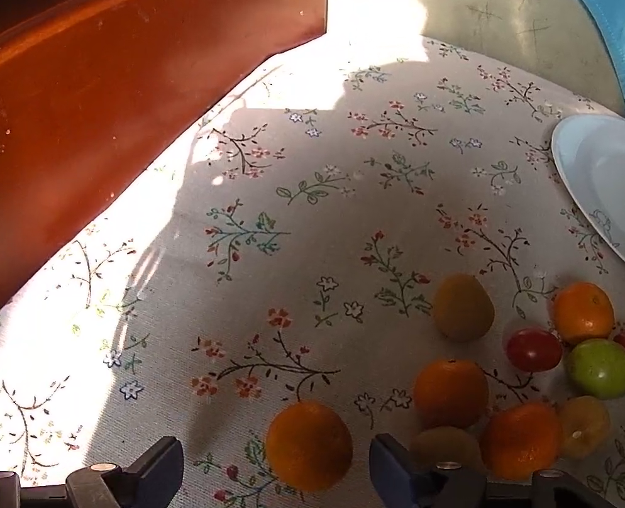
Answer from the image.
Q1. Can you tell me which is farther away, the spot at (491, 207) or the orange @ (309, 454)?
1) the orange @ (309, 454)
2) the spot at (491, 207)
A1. 2

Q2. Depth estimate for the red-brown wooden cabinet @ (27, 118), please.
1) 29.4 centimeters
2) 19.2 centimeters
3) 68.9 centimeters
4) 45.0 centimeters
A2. 2

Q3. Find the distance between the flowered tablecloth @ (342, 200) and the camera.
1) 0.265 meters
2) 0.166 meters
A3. 1

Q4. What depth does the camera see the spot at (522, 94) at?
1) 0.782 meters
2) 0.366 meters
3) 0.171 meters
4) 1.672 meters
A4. 2

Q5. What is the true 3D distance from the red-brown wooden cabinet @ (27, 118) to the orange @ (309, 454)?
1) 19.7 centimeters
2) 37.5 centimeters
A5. 1

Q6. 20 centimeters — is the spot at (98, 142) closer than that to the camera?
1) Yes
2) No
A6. 2

